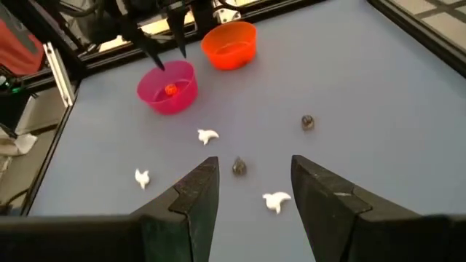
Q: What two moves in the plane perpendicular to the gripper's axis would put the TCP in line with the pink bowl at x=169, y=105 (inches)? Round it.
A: Left: 5 in, then down: 2 in
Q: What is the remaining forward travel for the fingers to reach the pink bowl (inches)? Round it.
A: 13 in
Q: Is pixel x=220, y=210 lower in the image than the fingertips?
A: Yes
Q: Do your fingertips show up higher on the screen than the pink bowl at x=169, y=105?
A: No
